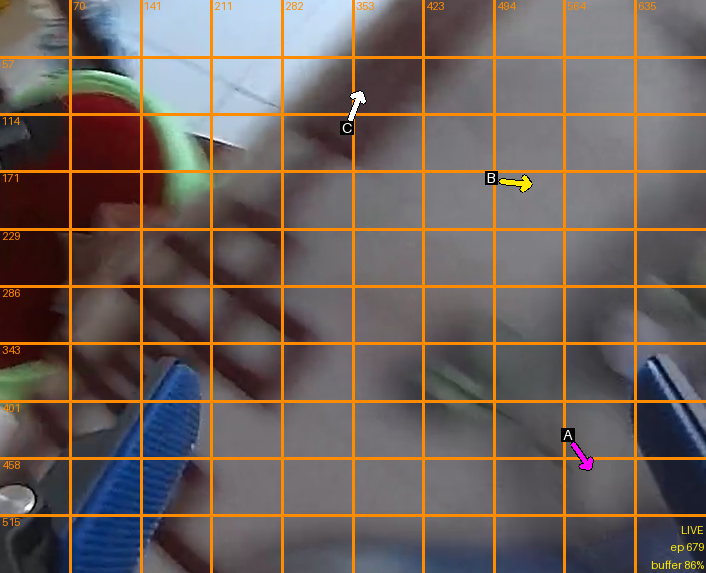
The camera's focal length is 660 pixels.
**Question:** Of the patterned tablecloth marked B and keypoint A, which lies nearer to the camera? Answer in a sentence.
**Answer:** Looking at the patterned tablecloth marked B and keypoint A, the camera sits closer to keypoint A.

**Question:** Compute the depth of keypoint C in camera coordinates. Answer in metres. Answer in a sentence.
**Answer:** Along the camera's viewing axis, keypoint C is 0.31 metres out.

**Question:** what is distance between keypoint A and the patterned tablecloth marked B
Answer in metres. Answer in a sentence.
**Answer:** In the real scene, keypoint A and the patterned tablecloth marked B are separated by 0.12 metres, point to point.

